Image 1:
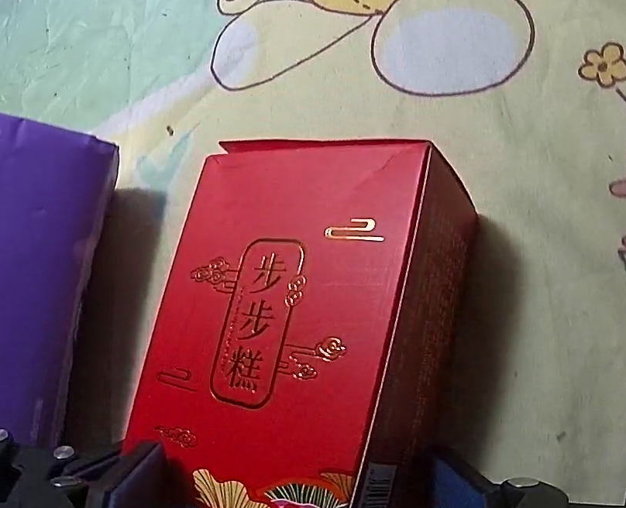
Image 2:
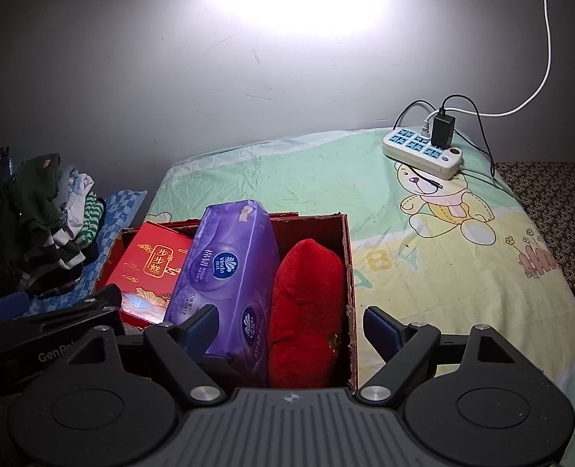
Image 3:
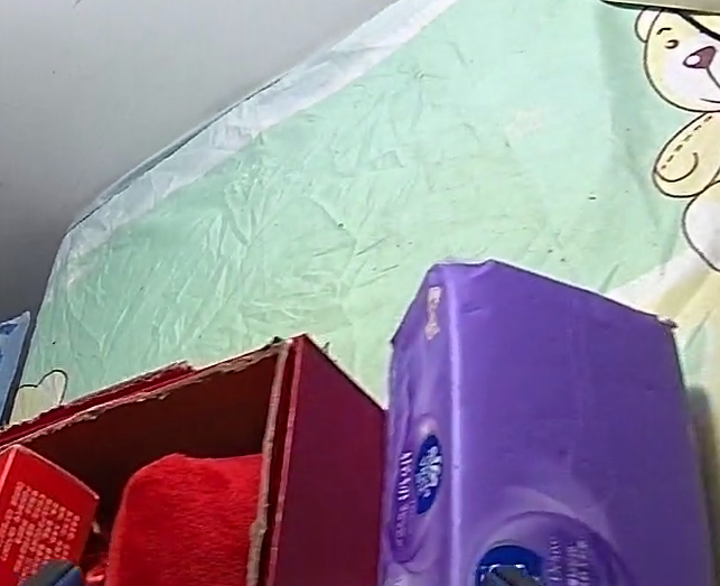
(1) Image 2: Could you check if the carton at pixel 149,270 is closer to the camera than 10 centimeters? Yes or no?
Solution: no
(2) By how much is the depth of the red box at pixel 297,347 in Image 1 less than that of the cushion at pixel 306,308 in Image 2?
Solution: 10.3 centimeters
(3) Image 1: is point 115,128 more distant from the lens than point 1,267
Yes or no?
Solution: yes
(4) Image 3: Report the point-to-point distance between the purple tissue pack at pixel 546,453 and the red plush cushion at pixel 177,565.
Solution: 11.0 centimeters
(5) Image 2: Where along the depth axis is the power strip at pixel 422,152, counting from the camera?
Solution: 50.7 centimeters
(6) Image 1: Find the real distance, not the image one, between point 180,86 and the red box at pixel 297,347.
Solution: 18.9 centimeters
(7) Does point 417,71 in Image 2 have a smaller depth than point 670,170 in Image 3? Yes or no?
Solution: no
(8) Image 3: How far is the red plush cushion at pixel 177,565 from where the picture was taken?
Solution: 22.3 centimeters
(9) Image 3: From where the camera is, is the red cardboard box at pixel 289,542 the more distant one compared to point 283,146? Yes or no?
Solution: no
